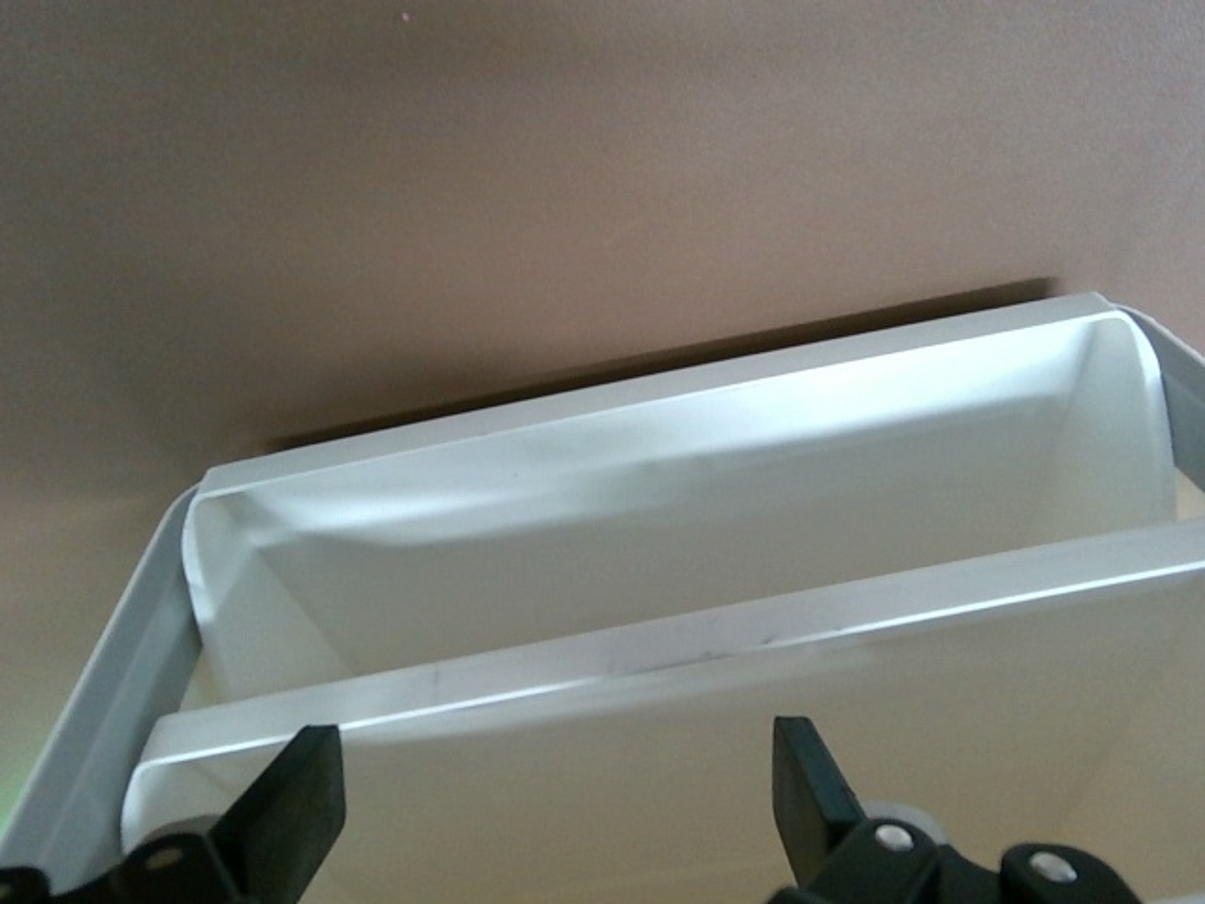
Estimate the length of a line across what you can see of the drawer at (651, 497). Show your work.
Actual size ≈ 25.6 cm
Edge pixels: (189, 587), (1167, 398)
Size in the image = √((1167 − 189)² + (587 − 398)²) = 996 px
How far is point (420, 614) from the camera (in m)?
0.242
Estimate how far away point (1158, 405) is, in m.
0.179
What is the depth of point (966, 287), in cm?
20.3
